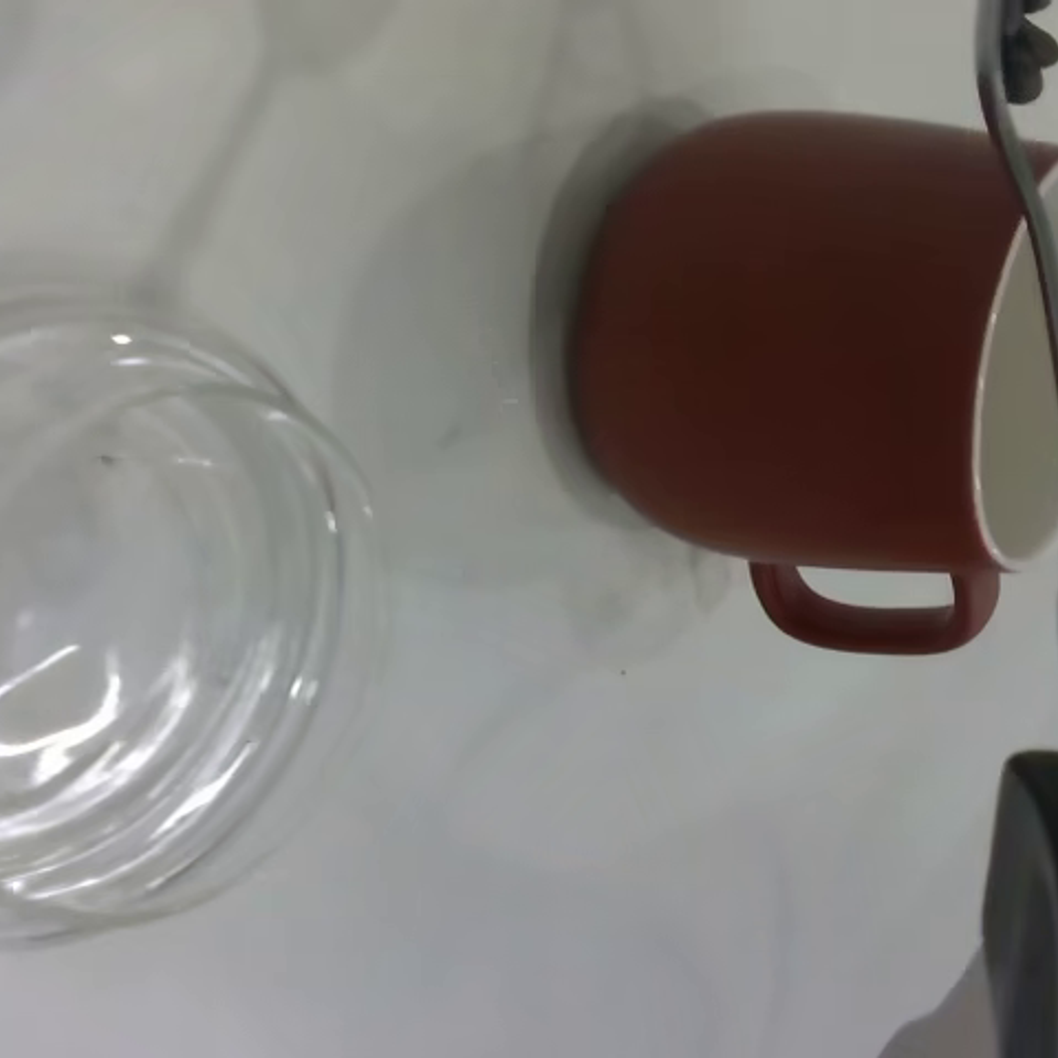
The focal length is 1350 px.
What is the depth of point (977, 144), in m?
0.249
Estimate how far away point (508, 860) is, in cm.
29.7
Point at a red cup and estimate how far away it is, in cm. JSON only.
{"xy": [812, 384], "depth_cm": 23.8}
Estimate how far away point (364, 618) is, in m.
0.246
